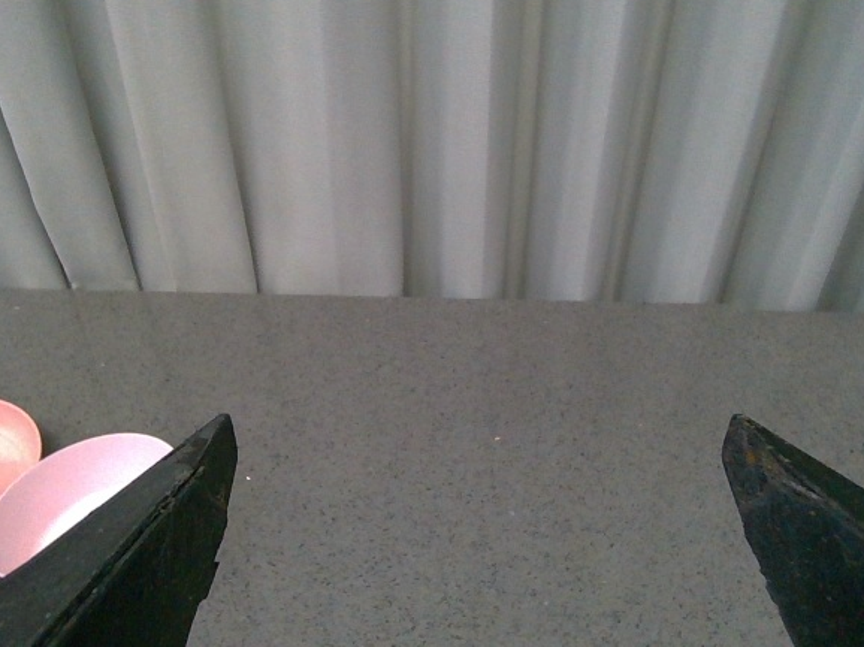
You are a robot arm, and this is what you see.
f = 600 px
Q: to point at the plate near (84, 474) how must the gripper move in left right and up down
I need it in centimeters.
A: left 25.3 cm / down 25.9 cm
Q: The plate near (84, 474) — how far ahead of the fingertips along the approach axis, in centimeters?
A: ~23.0 cm
